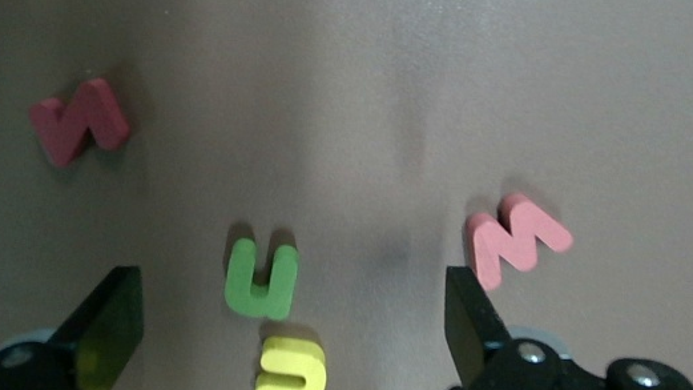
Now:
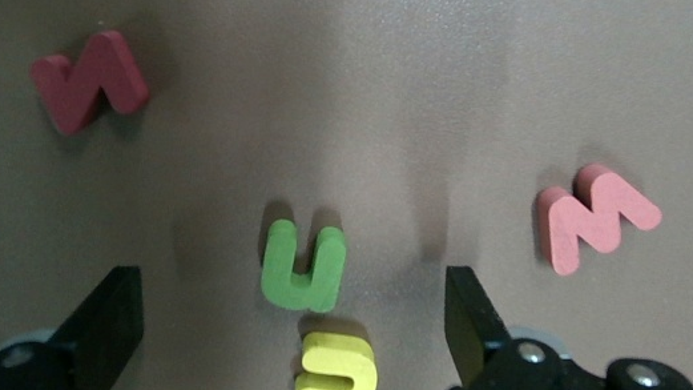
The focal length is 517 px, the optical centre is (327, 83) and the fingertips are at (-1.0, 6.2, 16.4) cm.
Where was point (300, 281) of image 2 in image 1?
[259, 291]
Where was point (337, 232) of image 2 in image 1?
[291, 250]
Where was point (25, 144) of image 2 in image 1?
[23, 174]
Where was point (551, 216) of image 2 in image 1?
[475, 238]
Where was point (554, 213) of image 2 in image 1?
[478, 236]
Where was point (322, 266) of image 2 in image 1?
[277, 279]
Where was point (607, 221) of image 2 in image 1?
[524, 244]
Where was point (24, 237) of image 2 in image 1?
[21, 253]
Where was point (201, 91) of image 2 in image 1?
[175, 128]
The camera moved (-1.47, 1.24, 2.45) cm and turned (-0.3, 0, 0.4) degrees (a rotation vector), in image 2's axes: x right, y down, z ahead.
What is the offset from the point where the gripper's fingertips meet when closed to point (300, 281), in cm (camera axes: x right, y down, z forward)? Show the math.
Match in image 1: (259, 291)
Lens distortion: small
With the camera's turn undone = (259, 291) rotated by (0.3, 0, -0.4) degrees = (261, 288)
Parallax in x = 261 - 300 = -39 px
Pixels from centre = 261 - 327 = -66 px
Depth = (focal length · move right - pixels from centre · move ahead) / parallax = (517 · (-1.47) - (-66) · 2.45) / (-39) = (-759.99 - (-161.7)) / (-39) = -598.29 / (-39) = 15.3 cm
Right of the camera = (x - centre x) · depth / focal length = (300 - 327) · 15.3 / 517 = -0.8 cm
Down from the camera = (y - centre y) · depth / focal length = (281 - 83) · 15.3 / 517 = 5.9 cm
From the fingertips = (right, down, depth) - fingertips = (-0.8, 5.9, 15.3) - (-1.0, 6.2, 16.4) = (0.2, -0.3, -1.1) cm
If I closed now, would that point be between the fingertips? yes
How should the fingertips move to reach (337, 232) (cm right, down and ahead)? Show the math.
Match in image 1: (291, 250)
Lens distortion: small
With the camera's turn undone = (291, 250) rotated by (0.3, 0, -0.4) degrees = (292, 247)
Parallax in x = 292 - 337 = -45 px
Pixels from centre = 292 - 327 = -35 px
Depth = (focal length · move right - pixels from centre · move ahead) / parallax = (517 · (-1.47) - (-35) · 2.45) / (-45) = (-759.99 - (-85.75)) / (-45) = -674.24 / (-45) = 15.0 cm
Right of the camera = (x - centre x) · depth / focal length = (337 - 327) · 15.0 / 517 = 0.3 cm
Down from the camera = (y - centre y) · depth / focal length = (232 - 83) · 15.0 / 517 = 4.3 cm
From the fingertips = (right, down, depth) - fingertips = (0.3, 4.3, 15.0) - (-1.0, 6.2, 16.4) = (1.3, -1.9, -1.4) cm
If I closed now, would that point be between the fingertips? no
